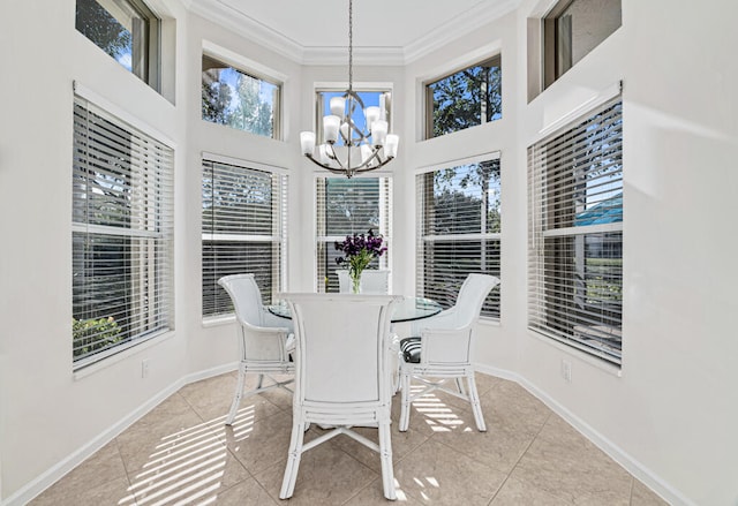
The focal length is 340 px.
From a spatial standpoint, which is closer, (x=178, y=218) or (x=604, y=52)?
(x=604, y=52)

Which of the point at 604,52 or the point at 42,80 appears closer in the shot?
the point at 42,80

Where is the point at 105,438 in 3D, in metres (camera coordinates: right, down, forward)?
(-1.63, 1.15, 2.13)

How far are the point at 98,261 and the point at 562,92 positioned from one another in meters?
3.45

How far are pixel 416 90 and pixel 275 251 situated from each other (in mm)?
2430

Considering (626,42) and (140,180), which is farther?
(140,180)

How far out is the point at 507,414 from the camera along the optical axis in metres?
2.53

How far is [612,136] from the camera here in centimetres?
213

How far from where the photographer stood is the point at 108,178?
2.32 meters

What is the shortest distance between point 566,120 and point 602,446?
2.17m

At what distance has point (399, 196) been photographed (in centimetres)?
392

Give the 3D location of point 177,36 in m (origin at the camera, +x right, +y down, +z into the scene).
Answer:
(-1.65, -1.87, 2.96)

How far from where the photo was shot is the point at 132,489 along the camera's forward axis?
1735 millimetres

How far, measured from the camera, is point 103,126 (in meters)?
2.24

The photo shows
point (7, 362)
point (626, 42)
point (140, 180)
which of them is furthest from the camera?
point (140, 180)

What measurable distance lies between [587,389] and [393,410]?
51.7 inches

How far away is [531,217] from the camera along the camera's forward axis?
3.00 meters

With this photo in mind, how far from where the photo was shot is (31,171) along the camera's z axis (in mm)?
1704

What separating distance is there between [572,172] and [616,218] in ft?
1.75

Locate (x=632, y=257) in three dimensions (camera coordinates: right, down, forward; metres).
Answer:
(1.46, 0.03, 1.91)

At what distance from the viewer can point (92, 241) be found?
2178mm

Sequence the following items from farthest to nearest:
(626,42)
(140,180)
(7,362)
(140,180), (626,42), (7,362)

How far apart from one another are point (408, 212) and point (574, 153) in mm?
1788
